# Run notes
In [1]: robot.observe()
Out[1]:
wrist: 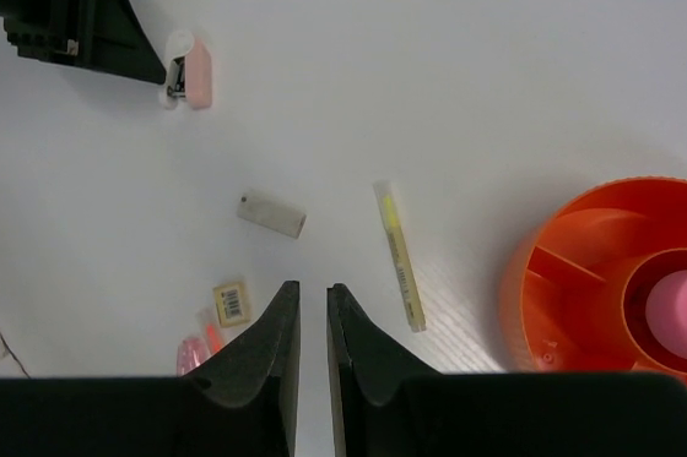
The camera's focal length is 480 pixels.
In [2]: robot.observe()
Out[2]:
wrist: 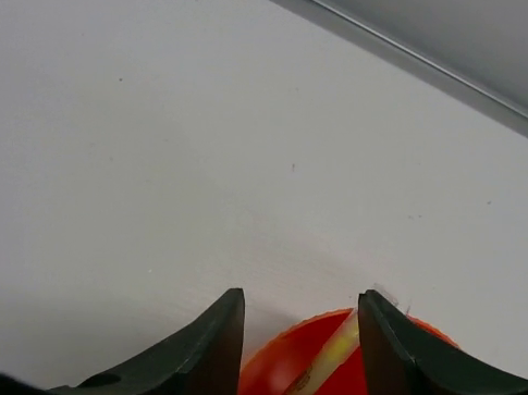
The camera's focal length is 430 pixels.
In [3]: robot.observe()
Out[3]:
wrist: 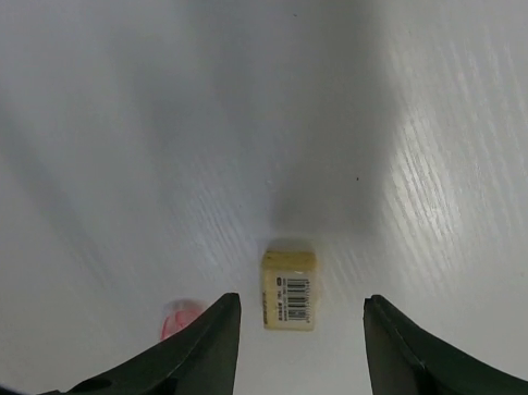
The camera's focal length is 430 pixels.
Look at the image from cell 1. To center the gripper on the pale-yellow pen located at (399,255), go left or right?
right
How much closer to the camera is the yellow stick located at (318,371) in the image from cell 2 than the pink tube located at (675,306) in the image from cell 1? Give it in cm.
3.1
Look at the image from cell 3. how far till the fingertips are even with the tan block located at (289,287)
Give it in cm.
2.1
